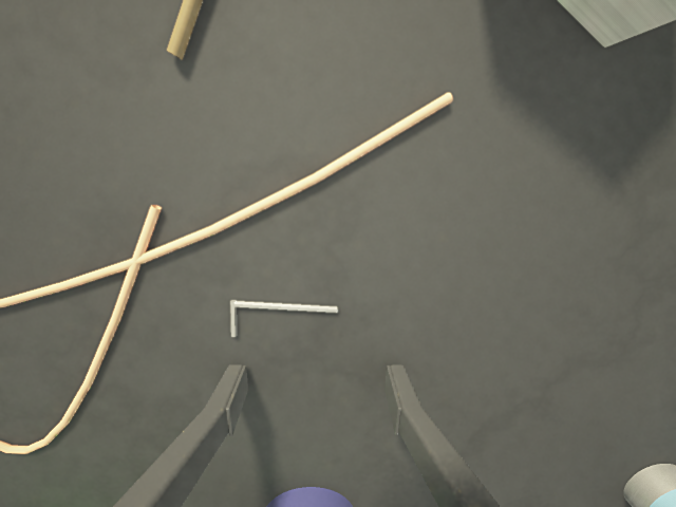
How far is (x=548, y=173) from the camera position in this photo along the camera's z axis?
0.453 ft

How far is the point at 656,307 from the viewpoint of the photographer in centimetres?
16.4

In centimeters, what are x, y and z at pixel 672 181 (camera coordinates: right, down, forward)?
(16.1, -3.5, 14.2)

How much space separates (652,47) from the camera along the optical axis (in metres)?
0.124

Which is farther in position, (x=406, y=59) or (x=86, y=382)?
(x=86, y=382)

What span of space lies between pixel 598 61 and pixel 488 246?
0.288 feet

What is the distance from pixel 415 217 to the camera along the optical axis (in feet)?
0.464

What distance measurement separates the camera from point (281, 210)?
0.138 metres

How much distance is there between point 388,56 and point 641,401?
0.251 m

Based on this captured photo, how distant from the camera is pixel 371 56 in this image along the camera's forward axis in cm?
12.0

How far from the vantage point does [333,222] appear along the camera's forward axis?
0.461ft

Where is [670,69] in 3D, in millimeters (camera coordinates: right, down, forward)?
(142, -79, 127)

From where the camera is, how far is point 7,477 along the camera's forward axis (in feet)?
0.592

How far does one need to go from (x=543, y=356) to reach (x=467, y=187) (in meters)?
0.112

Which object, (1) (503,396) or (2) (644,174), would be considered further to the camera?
(1) (503,396)

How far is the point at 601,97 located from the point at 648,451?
233 millimetres

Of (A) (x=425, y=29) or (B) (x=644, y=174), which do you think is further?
(B) (x=644, y=174)

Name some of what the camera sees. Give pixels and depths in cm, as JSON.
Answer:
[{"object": "hex key", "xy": [273, 306], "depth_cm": 15.0}]
